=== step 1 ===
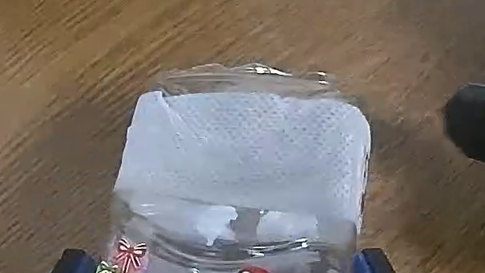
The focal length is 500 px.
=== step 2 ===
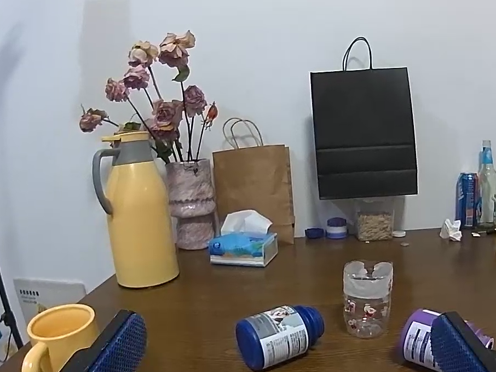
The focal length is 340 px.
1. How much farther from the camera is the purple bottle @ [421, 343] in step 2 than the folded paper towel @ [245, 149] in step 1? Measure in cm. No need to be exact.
20 cm
